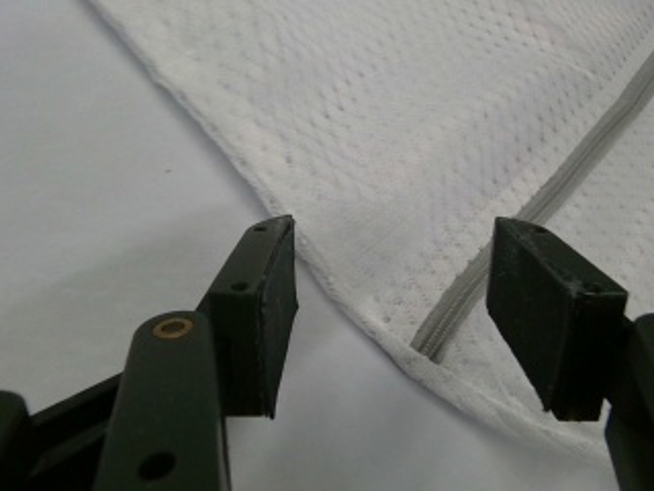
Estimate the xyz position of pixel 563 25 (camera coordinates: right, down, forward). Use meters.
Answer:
(0.110, -0.103, 0.201)

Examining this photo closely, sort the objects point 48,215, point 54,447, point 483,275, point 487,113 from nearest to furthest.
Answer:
point 54,447 < point 48,215 < point 483,275 < point 487,113

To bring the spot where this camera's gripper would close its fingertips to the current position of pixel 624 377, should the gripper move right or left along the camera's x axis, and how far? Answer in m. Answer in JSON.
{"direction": "right", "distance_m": 0.031}

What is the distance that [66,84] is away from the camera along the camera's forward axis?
0.398 ft

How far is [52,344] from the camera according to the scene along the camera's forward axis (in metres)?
0.102

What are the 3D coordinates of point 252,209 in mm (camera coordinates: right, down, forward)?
(-21, -10, 128)

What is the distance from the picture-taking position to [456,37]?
0.175 metres

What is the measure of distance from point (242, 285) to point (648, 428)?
65 millimetres

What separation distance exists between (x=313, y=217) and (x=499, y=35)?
122mm

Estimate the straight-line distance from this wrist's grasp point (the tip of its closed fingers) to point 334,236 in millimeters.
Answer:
25

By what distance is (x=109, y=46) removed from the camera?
0.129 meters

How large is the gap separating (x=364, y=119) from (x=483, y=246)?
5.9 centimetres

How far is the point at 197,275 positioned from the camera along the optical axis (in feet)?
0.385

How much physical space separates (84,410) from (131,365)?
0.015 m

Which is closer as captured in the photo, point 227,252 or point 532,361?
point 532,361

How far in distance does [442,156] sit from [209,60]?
0.269ft

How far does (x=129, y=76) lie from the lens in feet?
0.419

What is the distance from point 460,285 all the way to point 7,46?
143 millimetres

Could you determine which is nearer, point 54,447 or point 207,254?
point 54,447

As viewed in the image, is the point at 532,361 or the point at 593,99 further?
the point at 593,99

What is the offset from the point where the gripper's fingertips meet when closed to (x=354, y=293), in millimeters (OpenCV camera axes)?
(-8, 12, 17)

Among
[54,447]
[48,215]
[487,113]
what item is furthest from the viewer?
[487,113]

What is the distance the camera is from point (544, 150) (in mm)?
173

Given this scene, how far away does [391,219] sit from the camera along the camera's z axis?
14.0 centimetres

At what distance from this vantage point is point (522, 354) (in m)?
0.085

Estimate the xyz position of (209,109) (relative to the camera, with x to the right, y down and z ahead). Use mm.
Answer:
(-34, -39, 129)

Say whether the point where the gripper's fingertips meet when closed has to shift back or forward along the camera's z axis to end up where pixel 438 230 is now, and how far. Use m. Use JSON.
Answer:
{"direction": "forward", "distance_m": 0.035}
